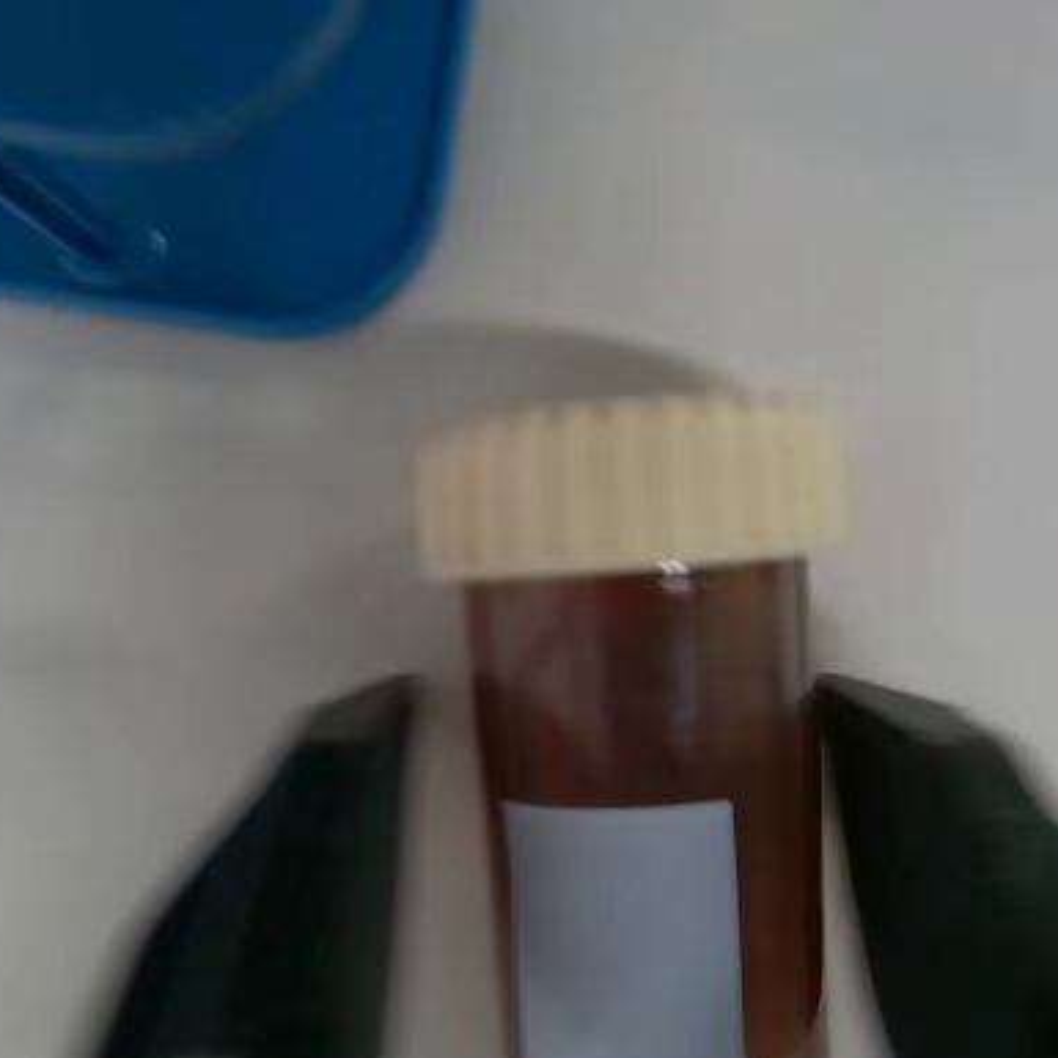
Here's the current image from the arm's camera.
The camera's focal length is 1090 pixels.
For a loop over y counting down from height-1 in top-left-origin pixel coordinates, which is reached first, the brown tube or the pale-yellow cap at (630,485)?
the brown tube

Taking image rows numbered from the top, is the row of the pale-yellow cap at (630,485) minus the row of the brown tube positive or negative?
negative

